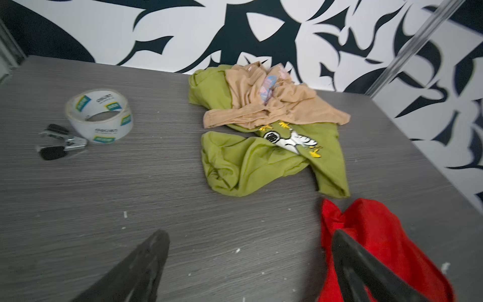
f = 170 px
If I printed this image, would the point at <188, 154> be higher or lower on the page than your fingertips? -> higher
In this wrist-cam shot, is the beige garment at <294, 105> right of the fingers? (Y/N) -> Y
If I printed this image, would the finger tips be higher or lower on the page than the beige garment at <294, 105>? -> lower
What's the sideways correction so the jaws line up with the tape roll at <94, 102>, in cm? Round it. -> 29 to the left
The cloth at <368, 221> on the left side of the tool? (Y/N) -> N
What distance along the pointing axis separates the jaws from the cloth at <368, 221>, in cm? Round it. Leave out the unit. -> 14
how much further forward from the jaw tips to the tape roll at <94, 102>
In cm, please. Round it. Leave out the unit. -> 26
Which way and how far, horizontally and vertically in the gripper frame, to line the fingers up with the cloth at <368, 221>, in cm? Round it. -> 21 to the right / 15 down
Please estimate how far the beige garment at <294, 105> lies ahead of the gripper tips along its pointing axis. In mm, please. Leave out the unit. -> 414
